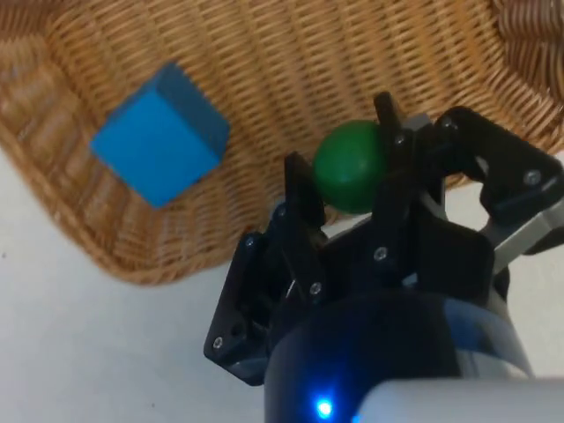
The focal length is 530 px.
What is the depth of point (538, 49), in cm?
28.1
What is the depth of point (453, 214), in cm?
37.6
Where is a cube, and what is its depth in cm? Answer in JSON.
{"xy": [160, 133], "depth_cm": 27.7}
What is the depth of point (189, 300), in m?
0.419
